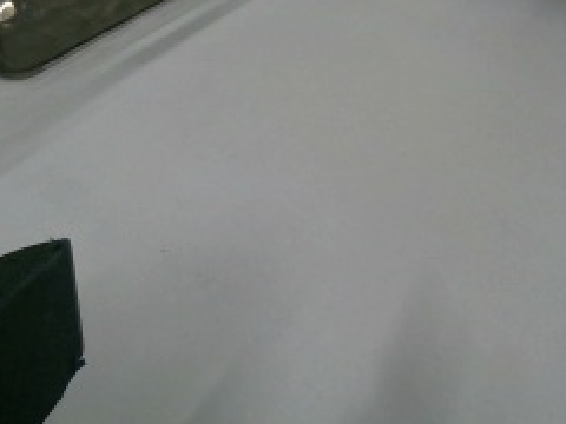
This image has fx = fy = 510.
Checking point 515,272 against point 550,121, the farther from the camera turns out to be point 550,121.
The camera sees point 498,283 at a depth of 0.172 metres.
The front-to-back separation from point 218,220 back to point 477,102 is 0.070 metres.
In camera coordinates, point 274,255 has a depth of 0.168 metres.
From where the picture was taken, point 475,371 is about 0.149 metres away.
